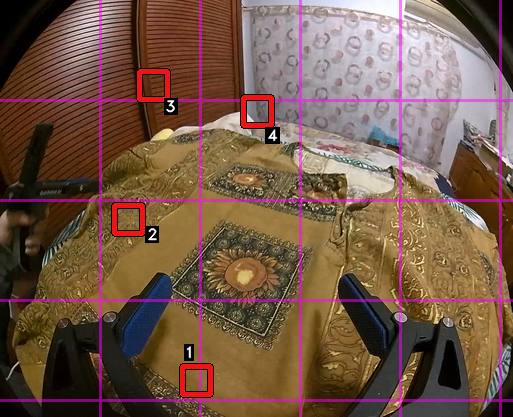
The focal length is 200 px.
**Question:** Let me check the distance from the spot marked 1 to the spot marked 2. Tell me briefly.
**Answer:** 24.7 cm or so.

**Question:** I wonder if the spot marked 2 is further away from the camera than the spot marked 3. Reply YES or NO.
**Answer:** NO

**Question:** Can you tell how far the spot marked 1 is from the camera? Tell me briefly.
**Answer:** About 11.8 cm from the camera.

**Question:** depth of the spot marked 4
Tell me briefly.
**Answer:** Depth: 215.1 cm.

